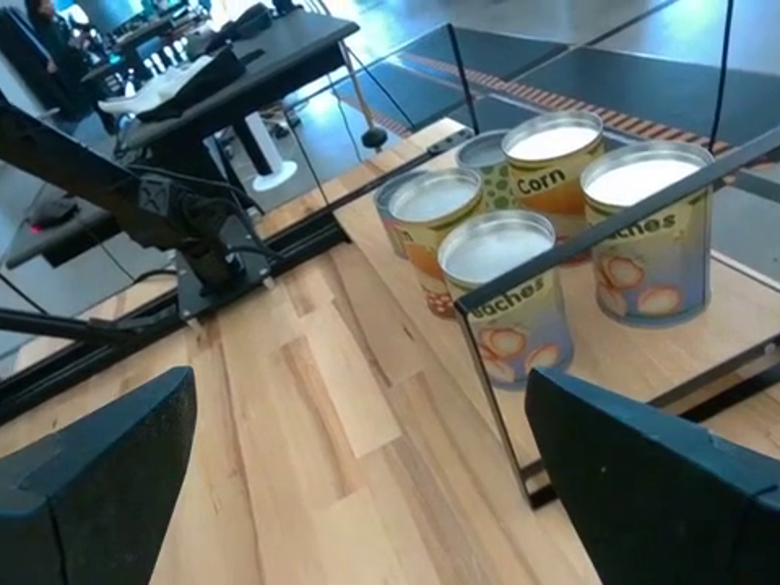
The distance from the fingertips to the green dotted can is 43.1 cm.
